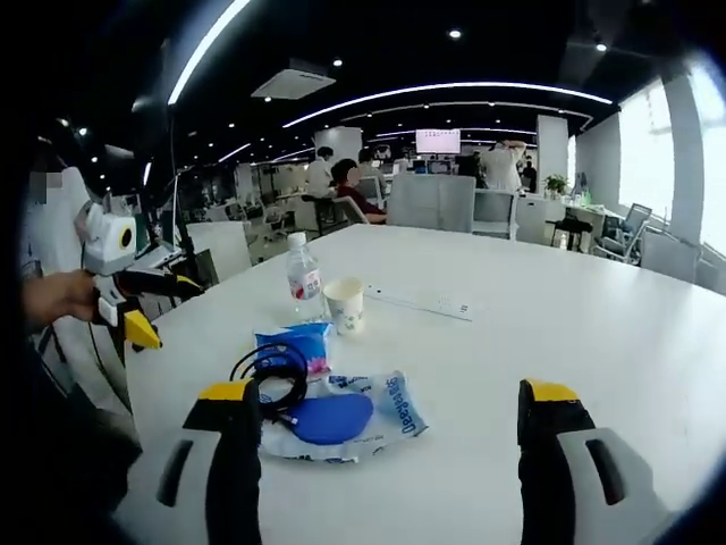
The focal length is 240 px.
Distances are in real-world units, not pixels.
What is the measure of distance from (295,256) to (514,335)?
0.433 meters

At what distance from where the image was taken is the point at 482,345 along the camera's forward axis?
0.383 metres

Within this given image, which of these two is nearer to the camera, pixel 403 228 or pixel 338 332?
pixel 338 332

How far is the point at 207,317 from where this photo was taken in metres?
0.489

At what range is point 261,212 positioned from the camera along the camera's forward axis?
4553 millimetres

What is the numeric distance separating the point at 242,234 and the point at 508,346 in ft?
7.877

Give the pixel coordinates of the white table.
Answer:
[590,328]

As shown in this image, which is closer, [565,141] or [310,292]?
[310,292]

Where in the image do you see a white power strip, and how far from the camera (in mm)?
(420, 300), 535 mm

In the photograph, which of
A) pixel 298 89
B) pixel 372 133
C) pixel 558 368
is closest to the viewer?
pixel 558 368

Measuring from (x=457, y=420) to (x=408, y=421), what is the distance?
2.68 inches

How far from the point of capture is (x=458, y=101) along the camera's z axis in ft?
12.726

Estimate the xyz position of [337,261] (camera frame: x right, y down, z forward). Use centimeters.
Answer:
(-14.8, -5.1, 77.7)

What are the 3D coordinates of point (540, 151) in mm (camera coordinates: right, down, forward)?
(3226, -2574, 3632)

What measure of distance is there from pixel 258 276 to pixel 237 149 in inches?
238.85

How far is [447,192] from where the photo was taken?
120.2 cm

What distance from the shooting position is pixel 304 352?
1.164 feet

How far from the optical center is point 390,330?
1.447ft

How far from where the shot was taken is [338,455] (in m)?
0.213
